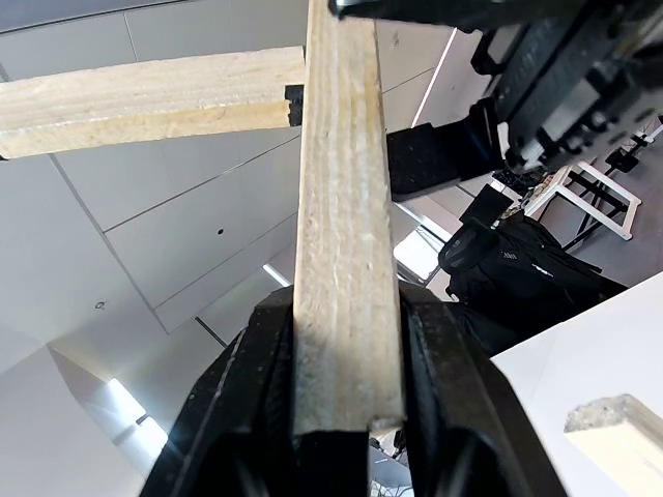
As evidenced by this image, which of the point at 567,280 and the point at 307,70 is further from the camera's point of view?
the point at 567,280

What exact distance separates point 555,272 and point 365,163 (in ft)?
3.81

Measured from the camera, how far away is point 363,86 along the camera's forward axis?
95 mm

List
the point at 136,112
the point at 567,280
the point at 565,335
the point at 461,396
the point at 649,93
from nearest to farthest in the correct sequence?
the point at 461,396 < the point at 649,93 < the point at 136,112 < the point at 565,335 < the point at 567,280

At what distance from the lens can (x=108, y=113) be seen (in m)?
0.14

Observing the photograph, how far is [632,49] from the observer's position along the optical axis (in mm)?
86

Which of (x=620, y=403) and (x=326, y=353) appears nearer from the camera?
(x=326, y=353)

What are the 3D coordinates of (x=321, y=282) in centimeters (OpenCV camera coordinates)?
(-0.5, 0.3, 7.3)

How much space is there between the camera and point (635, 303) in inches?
22.45

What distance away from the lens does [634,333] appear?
0.52 metres

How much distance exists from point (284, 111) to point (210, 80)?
0.04m

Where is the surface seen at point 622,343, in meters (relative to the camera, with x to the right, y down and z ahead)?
(0.477, 0.127, 0.532)

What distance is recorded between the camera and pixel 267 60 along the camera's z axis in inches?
5.68

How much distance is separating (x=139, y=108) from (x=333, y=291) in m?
0.13

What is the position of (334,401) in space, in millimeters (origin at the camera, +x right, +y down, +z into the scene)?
(-1, 27, 64)

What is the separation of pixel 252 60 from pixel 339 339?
141mm

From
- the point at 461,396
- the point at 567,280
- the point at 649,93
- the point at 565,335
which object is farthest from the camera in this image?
the point at 567,280

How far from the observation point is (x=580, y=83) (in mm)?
97

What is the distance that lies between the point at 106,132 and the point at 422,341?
161 mm

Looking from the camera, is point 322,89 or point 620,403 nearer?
point 322,89

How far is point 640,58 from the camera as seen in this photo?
88 millimetres

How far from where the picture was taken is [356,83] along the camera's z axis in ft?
0.31
